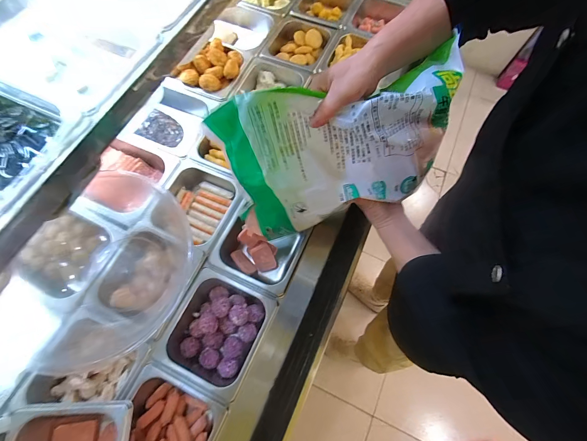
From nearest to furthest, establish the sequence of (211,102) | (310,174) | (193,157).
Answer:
(310,174) < (193,157) < (211,102)

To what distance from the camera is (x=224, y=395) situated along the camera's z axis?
440mm

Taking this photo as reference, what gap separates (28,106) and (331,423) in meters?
1.328

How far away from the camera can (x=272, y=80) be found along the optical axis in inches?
28.40

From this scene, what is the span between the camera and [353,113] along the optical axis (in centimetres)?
36.1

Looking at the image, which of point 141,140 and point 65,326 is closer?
point 65,326

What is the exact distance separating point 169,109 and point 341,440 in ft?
4.276

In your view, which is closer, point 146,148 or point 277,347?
point 146,148

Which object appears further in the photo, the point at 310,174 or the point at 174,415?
the point at 174,415

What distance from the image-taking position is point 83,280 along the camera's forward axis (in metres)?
0.554

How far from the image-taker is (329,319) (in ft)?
1.619

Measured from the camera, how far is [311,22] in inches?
30.38

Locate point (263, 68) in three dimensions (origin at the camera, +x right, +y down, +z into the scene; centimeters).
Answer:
(-7.5, -38.5, 71.1)

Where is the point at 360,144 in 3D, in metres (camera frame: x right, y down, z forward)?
(0.094, -0.106, 0.394)

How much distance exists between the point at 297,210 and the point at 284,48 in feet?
1.769

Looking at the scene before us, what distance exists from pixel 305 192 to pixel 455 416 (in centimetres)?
119.4

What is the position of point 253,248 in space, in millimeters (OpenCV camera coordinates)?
(-77, 55, 546)

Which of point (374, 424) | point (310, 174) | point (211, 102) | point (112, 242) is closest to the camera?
point (310, 174)

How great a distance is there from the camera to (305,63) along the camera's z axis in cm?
74.1

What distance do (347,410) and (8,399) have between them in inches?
42.88

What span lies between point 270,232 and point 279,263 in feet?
0.365

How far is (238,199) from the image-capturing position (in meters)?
0.562

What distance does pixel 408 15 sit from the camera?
33.9 cm
